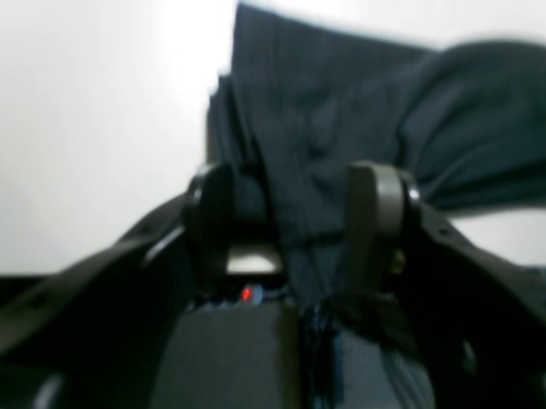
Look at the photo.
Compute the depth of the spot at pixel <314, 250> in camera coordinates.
6 in
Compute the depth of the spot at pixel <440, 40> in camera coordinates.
8 in
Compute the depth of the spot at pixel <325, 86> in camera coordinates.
7 in
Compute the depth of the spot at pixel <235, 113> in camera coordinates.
6 in
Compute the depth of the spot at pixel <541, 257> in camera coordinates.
9 in
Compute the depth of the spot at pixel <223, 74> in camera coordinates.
7 in
